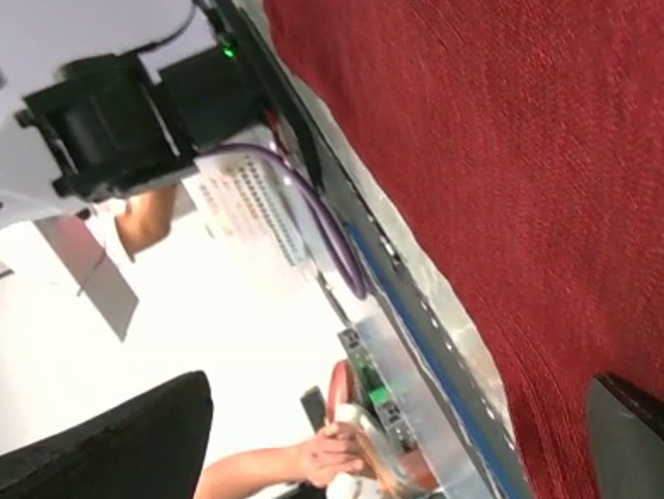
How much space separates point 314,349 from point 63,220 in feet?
5.716

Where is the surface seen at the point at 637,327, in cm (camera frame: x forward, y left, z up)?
(11.1, -5.3, -1.3)

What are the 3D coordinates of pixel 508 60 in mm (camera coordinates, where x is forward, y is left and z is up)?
(119, -31, 34)

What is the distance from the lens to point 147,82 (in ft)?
1.579

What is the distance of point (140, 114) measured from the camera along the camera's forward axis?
463 mm

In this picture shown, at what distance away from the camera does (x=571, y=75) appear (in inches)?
3.97

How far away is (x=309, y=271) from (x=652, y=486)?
103.4 centimetres

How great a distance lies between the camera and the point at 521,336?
16.6 cm

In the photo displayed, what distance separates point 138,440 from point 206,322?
9.211ft

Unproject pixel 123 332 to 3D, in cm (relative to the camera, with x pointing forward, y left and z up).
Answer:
(114.0, 33.8, -13.9)

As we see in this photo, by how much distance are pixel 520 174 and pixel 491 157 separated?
0.012 m

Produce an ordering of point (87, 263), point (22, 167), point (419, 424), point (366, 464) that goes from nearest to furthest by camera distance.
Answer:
point (22, 167) → point (419, 424) → point (366, 464) → point (87, 263)

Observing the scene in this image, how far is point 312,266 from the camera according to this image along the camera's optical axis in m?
1.121

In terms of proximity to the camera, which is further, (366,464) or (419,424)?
(366,464)

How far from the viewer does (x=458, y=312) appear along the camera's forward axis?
261 mm

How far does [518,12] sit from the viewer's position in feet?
0.353

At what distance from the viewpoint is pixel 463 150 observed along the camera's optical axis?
0.518 feet

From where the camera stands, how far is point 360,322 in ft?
2.537

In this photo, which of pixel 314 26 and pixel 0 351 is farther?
pixel 0 351

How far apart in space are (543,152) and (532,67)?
1.6 centimetres

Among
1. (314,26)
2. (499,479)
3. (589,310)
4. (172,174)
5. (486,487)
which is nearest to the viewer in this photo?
(589,310)

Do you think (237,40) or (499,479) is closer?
(499,479)

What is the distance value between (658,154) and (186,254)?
2956 millimetres
